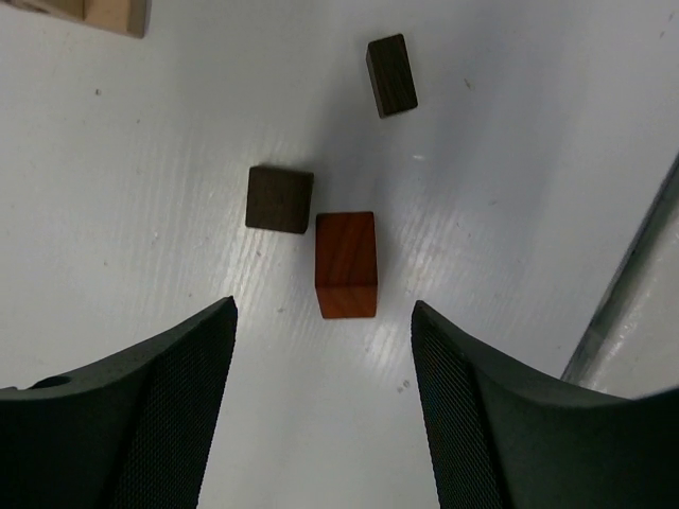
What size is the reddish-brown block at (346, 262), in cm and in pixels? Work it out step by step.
Physical size ≈ 5.3 cm
Edges: (346, 213), (346, 317)
Size in pixels = 317 - 213 = 104 px
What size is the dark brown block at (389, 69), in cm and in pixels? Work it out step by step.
Physical size ≈ 2.9 cm
Edges: (383, 39), (399, 112)
Size in pixels = sqrt((399 - 383)^2 + (112 - 39)^2) = 75 px
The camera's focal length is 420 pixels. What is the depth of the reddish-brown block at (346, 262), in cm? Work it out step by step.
Depth = focal length * physical size / size in pixels = 420 * 5.3 / 104 = 21.4 cm
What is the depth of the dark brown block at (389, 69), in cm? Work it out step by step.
Depth = focal length * physical size / size in pixels = 420 * 2.9 / 75 = 16.2 cm
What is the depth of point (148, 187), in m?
0.213
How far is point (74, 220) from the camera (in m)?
0.219
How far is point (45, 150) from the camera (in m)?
0.209
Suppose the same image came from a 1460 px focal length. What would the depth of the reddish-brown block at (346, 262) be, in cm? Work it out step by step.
Depth = focal length * physical size / size in pixels = 1460 * 5.3 / 104 = 74.4 cm
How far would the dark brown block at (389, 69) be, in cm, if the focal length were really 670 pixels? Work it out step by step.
Depth = focal length * physical size / size in pixels = 670 * 2.9 / 75 = 25.9 cm
